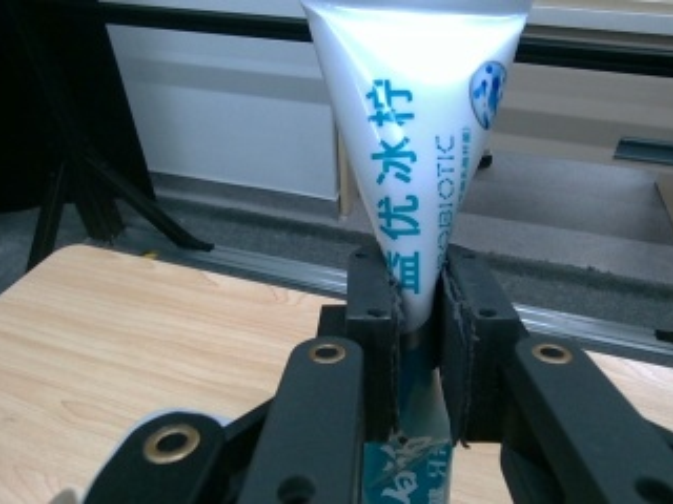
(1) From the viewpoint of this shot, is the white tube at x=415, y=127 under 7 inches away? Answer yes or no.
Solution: yes
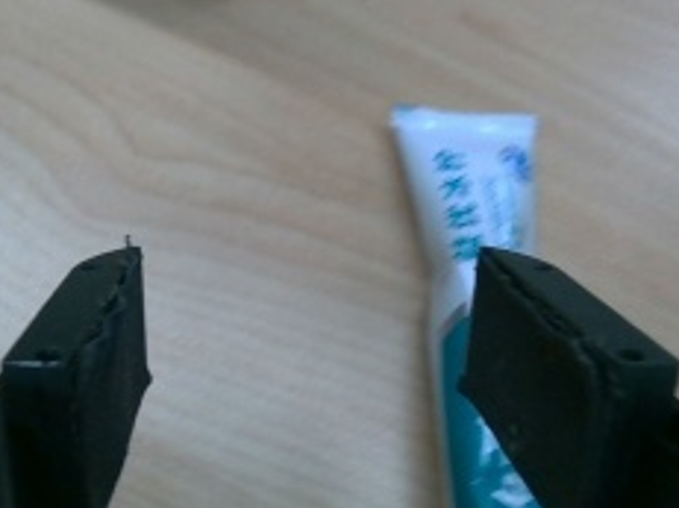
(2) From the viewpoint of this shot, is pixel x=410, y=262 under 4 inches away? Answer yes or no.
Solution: no
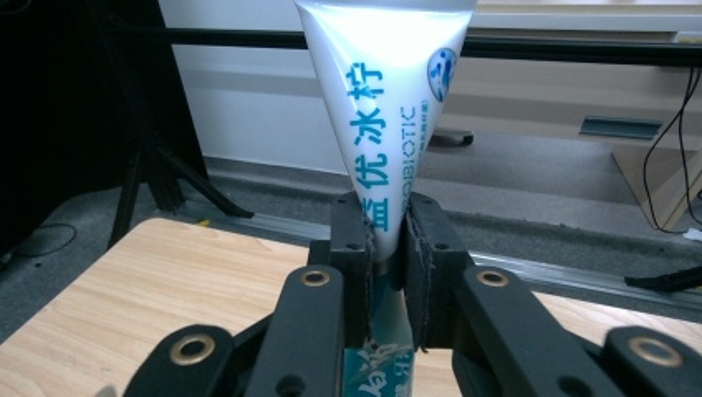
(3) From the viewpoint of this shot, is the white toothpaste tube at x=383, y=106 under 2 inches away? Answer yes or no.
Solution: no
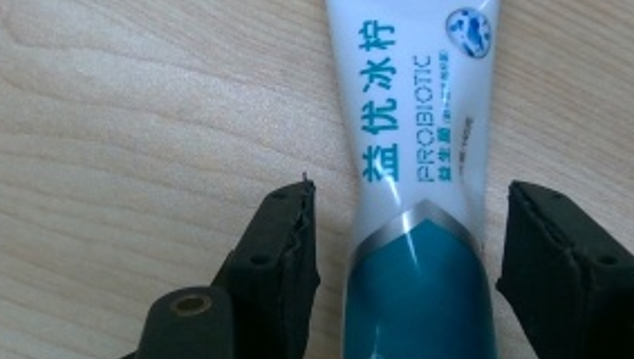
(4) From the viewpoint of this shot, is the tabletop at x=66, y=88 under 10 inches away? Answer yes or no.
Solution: yes
